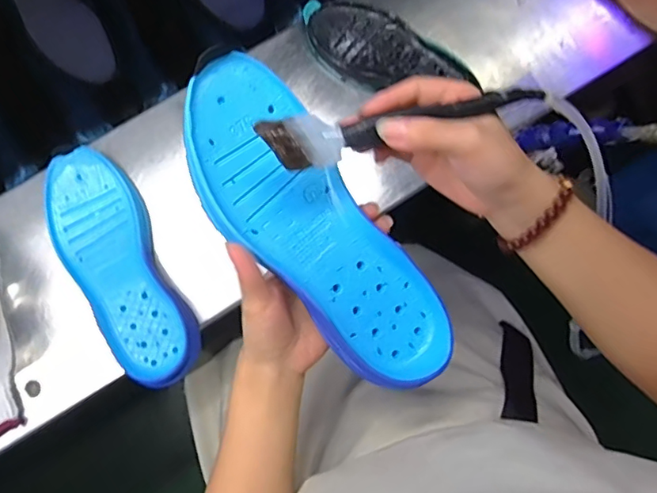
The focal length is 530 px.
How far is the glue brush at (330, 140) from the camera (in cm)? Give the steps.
Edge pixels: (256, 133), (545, 96)
Real span across the line of sight: about 17.9 cm
Span in the image = sqrt((545 - 256)^2 + (133 - 96)^2) = 291 px
Depth = focal length * real span / span in the image = 530 * 17.9 / 291 = 32.6 cm
